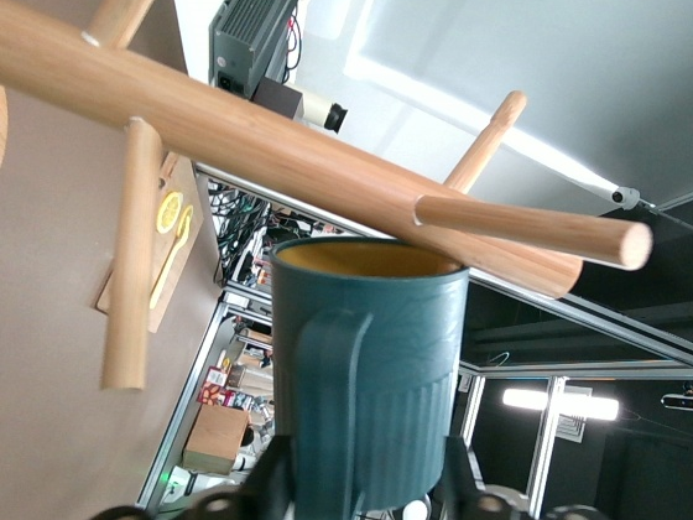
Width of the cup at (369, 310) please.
It measures about 0.058 m.

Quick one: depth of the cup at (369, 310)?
Its depth is about 0.137 m.

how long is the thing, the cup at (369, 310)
I make the cup at (369, 310) about 0.099 m.

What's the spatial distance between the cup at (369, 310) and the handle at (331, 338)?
The distance is about 0.013 m.

